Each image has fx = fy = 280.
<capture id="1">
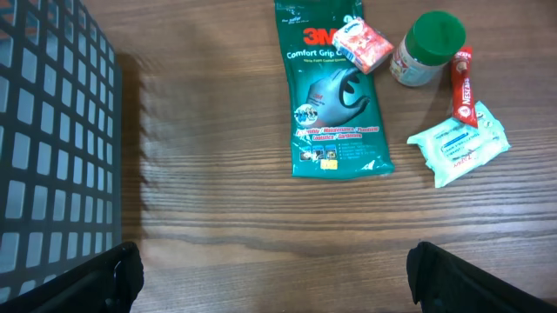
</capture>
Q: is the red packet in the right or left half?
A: Right.
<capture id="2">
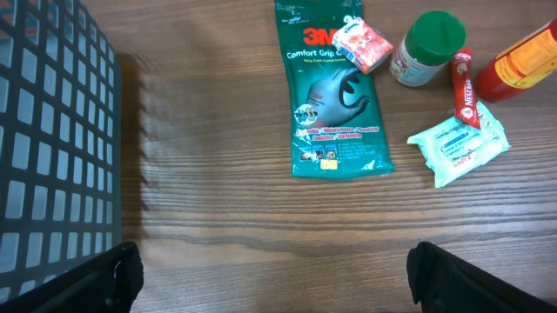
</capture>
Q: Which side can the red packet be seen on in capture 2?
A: Right.
